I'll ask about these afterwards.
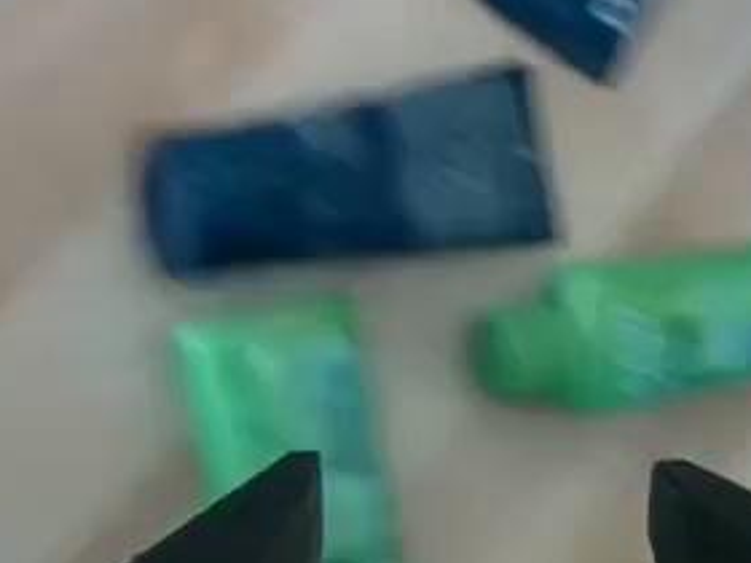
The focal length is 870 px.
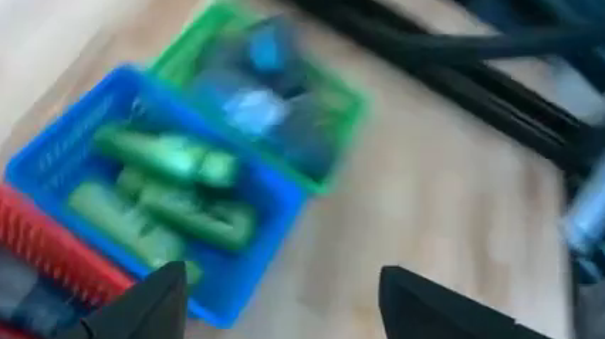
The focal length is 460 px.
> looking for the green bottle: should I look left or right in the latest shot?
left
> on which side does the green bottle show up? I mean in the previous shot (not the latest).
right
